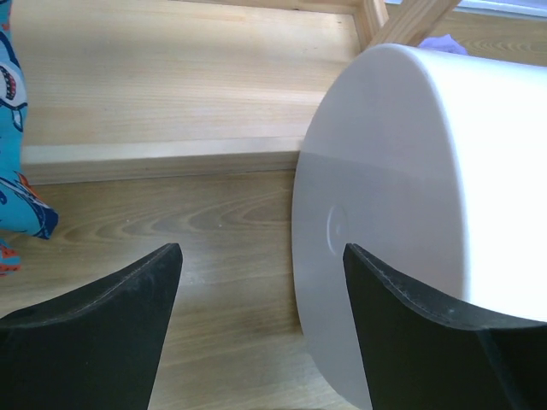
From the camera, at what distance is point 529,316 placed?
131 mm

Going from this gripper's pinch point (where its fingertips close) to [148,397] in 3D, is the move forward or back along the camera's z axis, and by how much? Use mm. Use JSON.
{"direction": "back", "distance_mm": 35}

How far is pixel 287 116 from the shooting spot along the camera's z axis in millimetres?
399

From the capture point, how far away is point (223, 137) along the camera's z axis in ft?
1.220

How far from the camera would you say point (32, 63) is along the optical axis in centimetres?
33.7

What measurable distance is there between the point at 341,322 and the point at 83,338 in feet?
0.596

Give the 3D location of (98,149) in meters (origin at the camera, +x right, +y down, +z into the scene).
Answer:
(-0.153, -0.051, 0.287)

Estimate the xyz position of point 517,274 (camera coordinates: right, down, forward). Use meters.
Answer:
(0.094, 0.026, 0.129)

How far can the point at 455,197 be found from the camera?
0.433 feet

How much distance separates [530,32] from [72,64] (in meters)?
0.712

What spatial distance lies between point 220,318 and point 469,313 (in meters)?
0.286

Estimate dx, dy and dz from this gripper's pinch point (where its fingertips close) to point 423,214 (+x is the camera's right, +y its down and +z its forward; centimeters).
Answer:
(7.3, -1.6, 0.0)

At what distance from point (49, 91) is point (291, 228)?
0.926 feet

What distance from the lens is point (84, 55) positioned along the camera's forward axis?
1.158 feet

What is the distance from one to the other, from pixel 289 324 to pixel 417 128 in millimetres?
250

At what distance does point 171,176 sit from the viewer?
34.9 centimetres

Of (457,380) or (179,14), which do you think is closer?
(457,380)

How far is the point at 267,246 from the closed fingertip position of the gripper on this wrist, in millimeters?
210

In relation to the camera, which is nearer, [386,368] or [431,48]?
[386,368]

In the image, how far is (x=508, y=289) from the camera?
128mm

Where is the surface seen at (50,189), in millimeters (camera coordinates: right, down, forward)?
(-215, -19, 317)

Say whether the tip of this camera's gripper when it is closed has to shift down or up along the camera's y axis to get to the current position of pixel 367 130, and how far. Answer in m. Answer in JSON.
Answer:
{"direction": "up", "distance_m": 0.066}

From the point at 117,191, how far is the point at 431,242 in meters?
0.295

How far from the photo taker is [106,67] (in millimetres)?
356

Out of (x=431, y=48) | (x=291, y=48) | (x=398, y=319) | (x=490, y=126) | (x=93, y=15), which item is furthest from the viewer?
(x=431, y=48)

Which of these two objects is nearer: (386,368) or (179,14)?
(386,368)

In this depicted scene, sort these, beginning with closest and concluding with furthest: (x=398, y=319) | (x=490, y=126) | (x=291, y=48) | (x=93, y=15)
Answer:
(x=398, y=319) < (x=490, y=126) < (x=93, y=15) < (x=291, y=48)
